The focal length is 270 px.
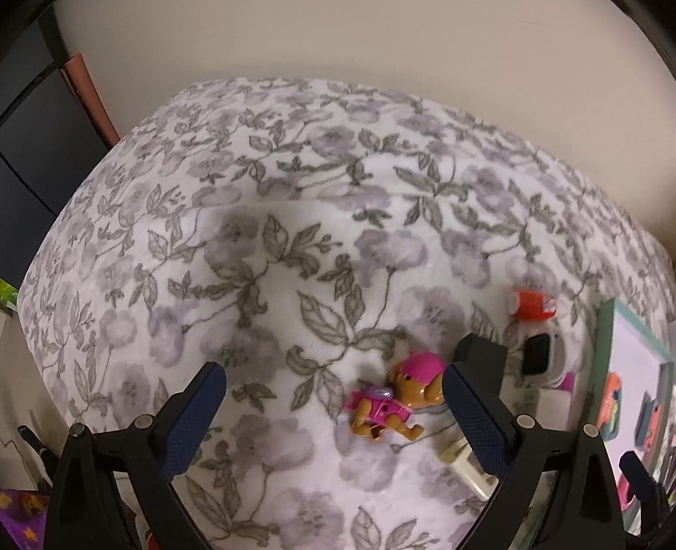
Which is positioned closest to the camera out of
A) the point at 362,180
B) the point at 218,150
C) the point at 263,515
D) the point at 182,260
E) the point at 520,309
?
the point at 263,515

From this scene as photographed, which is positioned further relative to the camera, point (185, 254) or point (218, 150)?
point (218, 150)

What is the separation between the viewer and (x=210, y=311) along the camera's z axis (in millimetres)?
223

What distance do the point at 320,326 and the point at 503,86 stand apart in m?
0.460

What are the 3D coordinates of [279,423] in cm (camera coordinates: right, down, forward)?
(-4.5, 11.3, 18.0)

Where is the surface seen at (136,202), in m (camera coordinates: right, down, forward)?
(-0.290, -0.110, 0.300)

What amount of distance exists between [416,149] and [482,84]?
0.673 ft

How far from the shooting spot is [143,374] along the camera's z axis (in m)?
0.195

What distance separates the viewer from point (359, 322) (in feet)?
0.709

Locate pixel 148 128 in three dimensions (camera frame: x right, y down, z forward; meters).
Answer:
(-0.407, -0.327, 0.412)

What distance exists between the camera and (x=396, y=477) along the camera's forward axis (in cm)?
15.8

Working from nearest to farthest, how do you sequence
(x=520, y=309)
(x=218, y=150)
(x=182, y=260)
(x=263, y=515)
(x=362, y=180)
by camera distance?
(x=263, y=515)
(x=520, y=309)
(x=182, y=260)
(x=362, y=180)
(x=218, y=150)

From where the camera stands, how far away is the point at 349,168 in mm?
296

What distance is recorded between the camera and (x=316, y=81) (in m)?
0.422

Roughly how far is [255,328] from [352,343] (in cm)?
8.2

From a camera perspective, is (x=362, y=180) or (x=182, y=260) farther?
(x=362, y=180)

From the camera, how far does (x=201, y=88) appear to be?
47.6 cm

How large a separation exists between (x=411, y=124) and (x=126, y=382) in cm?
47.6

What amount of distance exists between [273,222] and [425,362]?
0.191 m

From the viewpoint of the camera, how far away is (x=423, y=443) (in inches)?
6.70

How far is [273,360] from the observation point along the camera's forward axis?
0.668ft

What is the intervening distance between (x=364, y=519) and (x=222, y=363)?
173 mm

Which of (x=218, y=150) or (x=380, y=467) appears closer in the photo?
(x=380, y=467)
